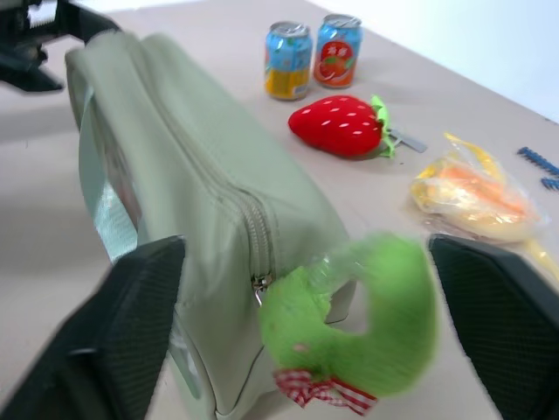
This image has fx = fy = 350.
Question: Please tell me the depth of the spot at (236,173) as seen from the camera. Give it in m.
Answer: The camera is 0.163 m from the spot at (236,173).

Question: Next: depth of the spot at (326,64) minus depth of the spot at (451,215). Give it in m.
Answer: by 0.174 m

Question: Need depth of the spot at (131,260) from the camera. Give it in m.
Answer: Approximately 0.077 m.

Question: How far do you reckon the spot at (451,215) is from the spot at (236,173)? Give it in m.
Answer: About 0.246 m apart.

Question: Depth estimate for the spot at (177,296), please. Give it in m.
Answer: 0.094 m from the camera.

